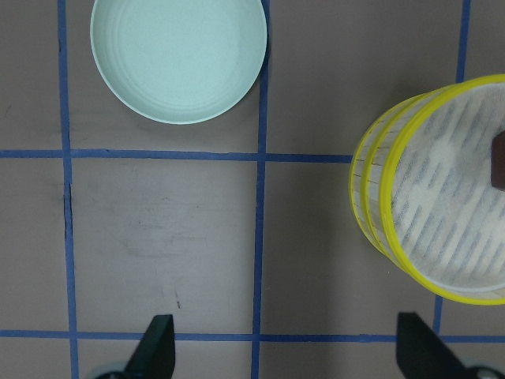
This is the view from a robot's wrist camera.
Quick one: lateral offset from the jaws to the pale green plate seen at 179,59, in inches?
4.1 inches left, roughly.
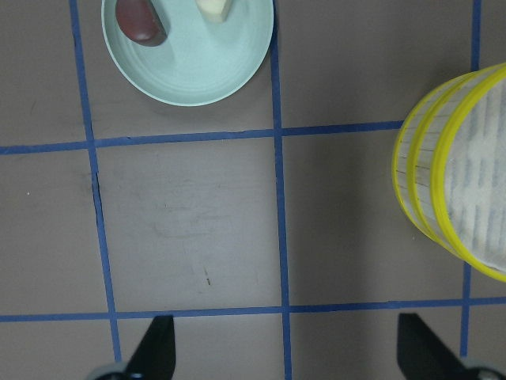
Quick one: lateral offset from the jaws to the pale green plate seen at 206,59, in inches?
2.8 inches left, roughly.
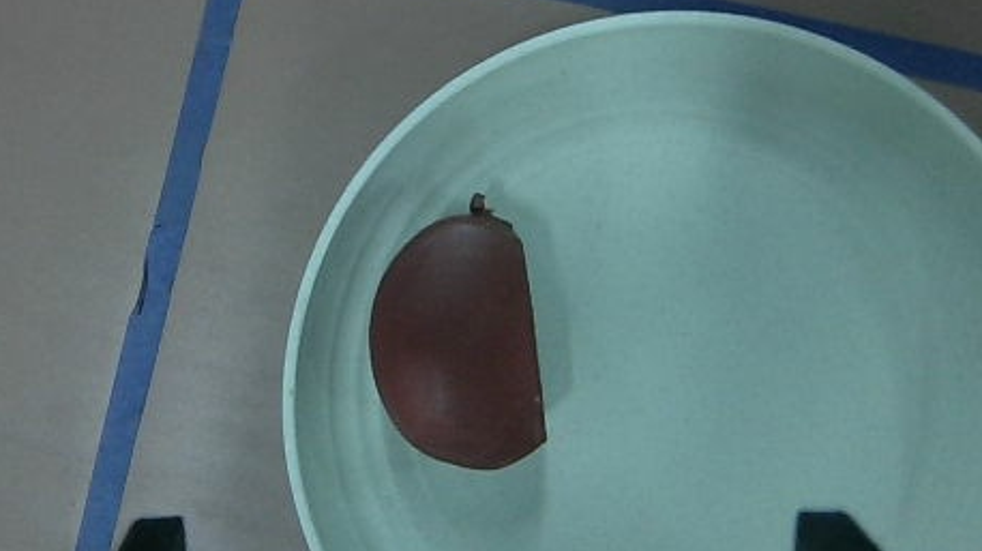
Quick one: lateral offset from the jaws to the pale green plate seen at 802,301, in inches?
3.7 inches right, roughly.
